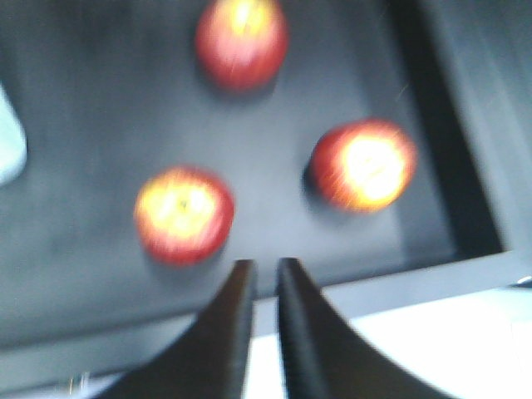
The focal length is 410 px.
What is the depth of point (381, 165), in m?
0.29
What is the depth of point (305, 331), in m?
0.08
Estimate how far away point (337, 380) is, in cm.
6.3
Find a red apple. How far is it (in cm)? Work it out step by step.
Position in the image: (185, 205)
Edges: (135, 204), (230, 226)
Size in the image = √((230 − 135)² + (226 − 204)²) = 98 px
Physical size ≈ 6.6 cm
Depth = focal length × physical size ÷ size in the image = 410 × 6.6 ÷ 98 = 27.6 cm
